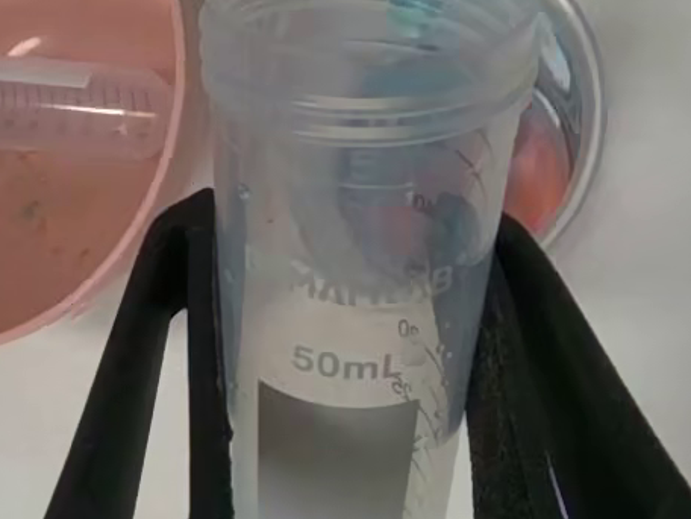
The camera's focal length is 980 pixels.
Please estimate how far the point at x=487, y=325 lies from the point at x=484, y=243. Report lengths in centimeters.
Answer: 1.0 centimetres
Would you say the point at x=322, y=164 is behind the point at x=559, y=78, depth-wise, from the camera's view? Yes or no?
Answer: No
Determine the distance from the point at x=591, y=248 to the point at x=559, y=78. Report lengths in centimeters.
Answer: 5.2 centimetres
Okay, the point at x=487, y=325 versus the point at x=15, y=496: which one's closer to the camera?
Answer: The point at x=487, y=325
